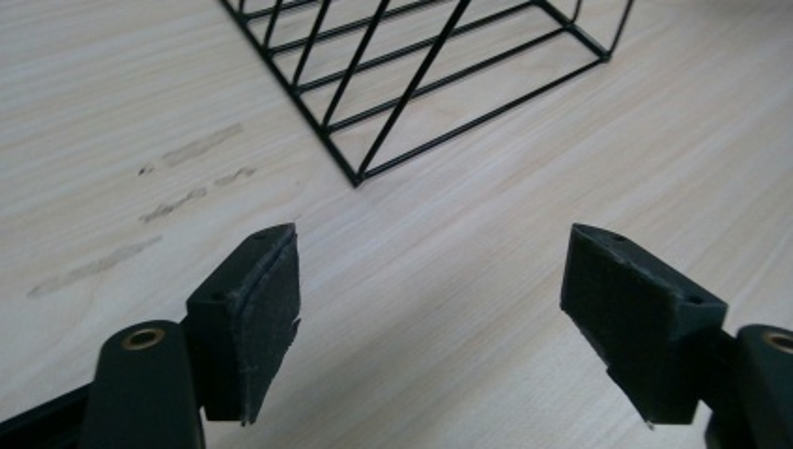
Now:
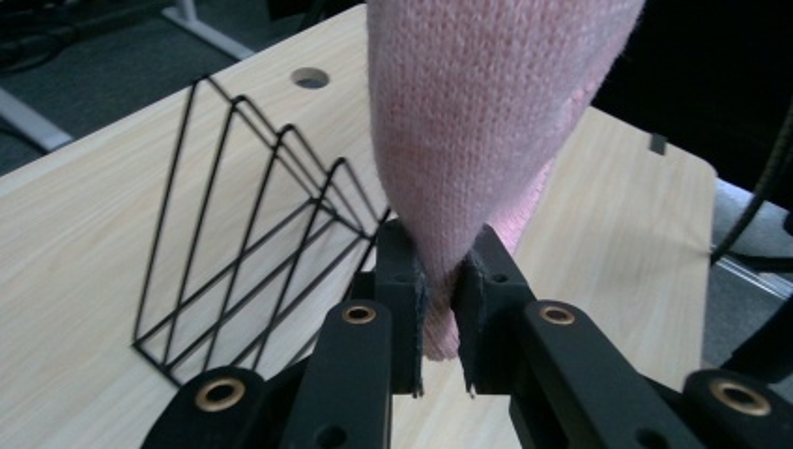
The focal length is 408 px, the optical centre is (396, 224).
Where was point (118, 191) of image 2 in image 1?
out of view
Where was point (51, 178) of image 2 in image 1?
out of view
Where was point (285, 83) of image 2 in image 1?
out of view
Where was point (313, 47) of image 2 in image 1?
out of view
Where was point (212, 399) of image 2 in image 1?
on the gripper
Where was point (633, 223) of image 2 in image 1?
out of view
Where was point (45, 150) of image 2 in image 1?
out of view
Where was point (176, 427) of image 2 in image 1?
on the gripper
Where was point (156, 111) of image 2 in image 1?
out of view
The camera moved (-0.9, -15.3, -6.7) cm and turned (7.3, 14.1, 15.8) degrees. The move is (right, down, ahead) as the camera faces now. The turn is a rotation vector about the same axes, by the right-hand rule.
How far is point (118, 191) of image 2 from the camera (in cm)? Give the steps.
Match in image 1: out of view, so can't triangulate
Depth by eye ≈ 36.4 cm
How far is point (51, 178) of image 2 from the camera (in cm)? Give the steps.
Match in image 1: out of view, so can't triangulate
Depth by eye ≈ 36.0 cm
